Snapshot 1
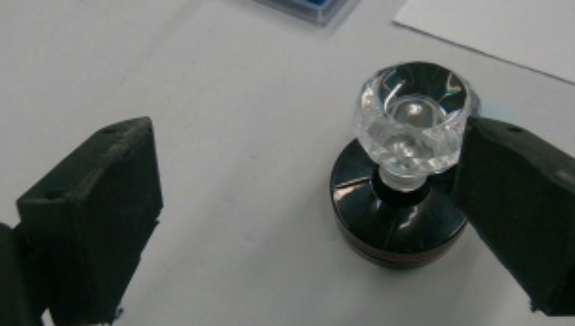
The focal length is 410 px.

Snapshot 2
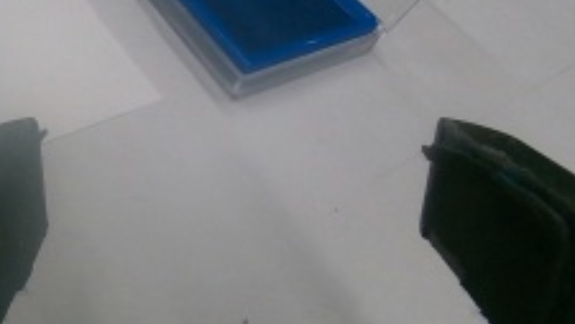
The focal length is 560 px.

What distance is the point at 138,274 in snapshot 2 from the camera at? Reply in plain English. Looks like 6.4 inches.
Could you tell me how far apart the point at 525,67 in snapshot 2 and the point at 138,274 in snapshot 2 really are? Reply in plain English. They're about 9.6 inches apart.
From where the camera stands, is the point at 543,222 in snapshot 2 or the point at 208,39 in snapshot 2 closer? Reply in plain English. The point at 543,222 in snapshot 2, it seems.
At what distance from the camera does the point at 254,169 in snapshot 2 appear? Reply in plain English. Maybe 8.1 inches.
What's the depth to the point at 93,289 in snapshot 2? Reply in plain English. Its depth is about 6.1 inches.
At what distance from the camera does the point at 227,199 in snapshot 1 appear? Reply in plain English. It's roughly 7.4 inches from the lens.
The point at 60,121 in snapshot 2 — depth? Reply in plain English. Its depth is about 7.2 inches.
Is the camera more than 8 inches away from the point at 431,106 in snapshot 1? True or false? false
